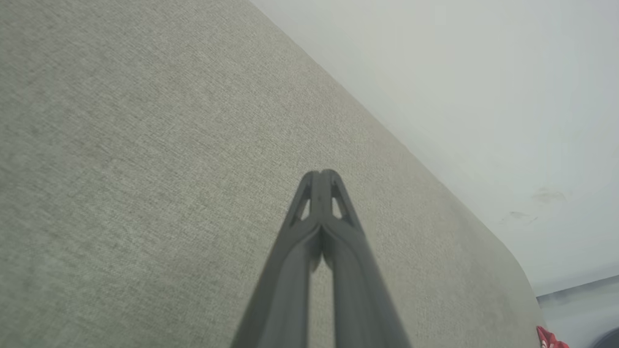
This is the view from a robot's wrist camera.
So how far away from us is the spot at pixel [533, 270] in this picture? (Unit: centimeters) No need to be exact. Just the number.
97
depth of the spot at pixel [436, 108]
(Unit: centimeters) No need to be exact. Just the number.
63
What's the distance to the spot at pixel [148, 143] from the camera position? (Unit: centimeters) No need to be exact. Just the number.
19
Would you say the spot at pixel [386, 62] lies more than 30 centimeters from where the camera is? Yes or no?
Yes
